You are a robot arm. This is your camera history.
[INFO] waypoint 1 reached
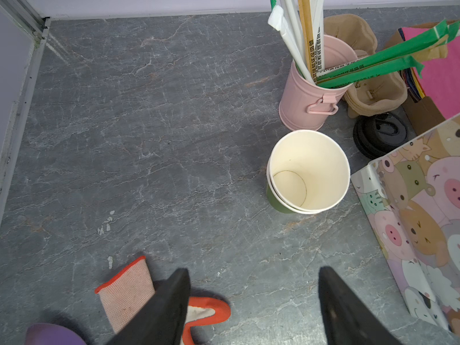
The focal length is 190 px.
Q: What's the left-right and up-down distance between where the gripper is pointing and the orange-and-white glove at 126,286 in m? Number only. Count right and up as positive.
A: (-0.166, -0.160)
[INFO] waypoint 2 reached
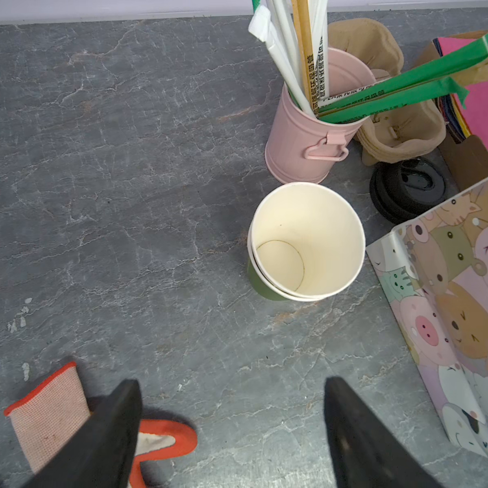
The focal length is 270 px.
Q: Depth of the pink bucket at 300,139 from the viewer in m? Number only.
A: 0.287
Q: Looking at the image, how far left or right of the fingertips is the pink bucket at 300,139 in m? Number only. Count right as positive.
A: 0.079
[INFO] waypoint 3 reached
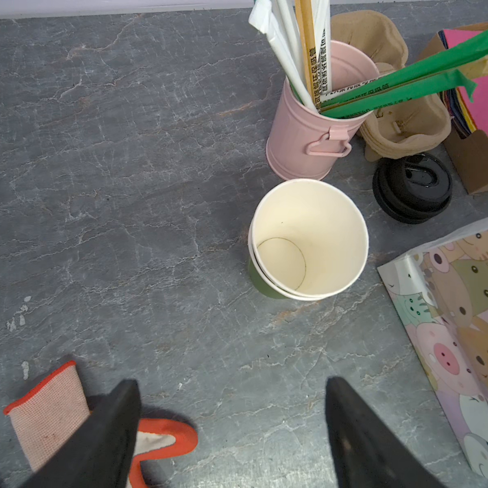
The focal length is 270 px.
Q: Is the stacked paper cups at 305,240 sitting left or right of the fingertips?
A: right
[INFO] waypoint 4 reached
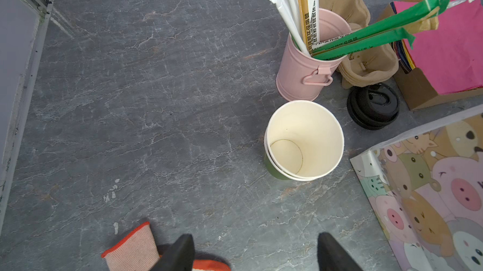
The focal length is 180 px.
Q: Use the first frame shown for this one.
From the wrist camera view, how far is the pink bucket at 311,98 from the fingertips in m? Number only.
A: 0.252
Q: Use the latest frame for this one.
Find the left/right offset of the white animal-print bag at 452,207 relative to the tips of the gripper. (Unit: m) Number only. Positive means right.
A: 0.199
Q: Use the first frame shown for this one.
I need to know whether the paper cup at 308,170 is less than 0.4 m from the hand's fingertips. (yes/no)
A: yes
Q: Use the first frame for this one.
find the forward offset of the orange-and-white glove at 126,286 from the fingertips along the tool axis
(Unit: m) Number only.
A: 0.104
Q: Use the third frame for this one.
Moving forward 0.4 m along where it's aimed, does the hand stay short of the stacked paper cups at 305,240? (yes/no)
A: no
